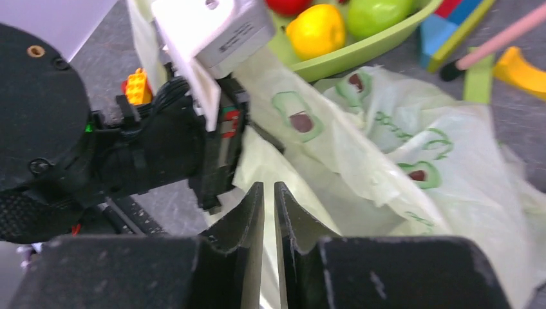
Camera distance of point [151, 284] in cm? Format: JSON
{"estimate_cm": 3.1}
Is point [505, 253] less than 9.9 cm out from the lens? Format: JSON
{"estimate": false}
Point [214, 118] and point [425, 111]: which is further from the camera? Format: JSON
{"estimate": "point [425, 111]"}
how far away is point [521, 106] from the camera in this shot
Use cm. Format: JSON
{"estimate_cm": 31.2}
Can you tell how far point [69, 98] is from the camera in cm? Format: JSON
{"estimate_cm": 9.1}
Let me know the depth of point [449, 40]. Use cm. Format: JSON
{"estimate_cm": 32.0}
